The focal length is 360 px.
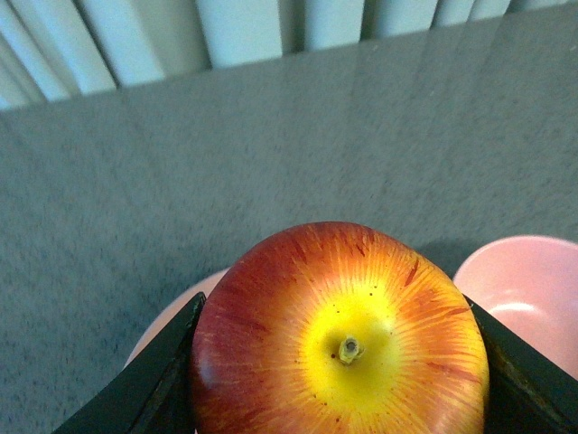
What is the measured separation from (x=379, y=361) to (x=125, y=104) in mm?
425

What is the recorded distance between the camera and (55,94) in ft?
1.355

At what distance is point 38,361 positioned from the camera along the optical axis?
0.799ft

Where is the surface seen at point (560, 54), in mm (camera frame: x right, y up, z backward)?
(349, 215, -461)

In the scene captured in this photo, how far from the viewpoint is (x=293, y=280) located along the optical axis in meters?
0.076

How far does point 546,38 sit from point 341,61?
287mm

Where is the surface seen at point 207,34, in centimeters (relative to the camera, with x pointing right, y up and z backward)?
(-10.0, 22.8, -43.7)

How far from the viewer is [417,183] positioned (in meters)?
0.336

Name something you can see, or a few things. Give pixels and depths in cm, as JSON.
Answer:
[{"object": "apple", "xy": [340, 334], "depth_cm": 7.3}, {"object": "bowl", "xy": [528, 294], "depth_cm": 25.4}]

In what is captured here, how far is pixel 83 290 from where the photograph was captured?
0.898 feet

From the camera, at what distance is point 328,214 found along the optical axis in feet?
1.035

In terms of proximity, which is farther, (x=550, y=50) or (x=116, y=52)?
(x=550, y=50)

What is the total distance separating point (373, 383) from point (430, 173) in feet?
1.016

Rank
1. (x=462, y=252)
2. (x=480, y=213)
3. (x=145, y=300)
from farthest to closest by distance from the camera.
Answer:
(x=480, y=213) → (x=462, y=252) → (x=145, y=300)

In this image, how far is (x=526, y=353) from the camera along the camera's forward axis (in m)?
0.074

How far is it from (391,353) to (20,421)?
260mm

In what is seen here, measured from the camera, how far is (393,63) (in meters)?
0.450

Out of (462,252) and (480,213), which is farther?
(480,213)
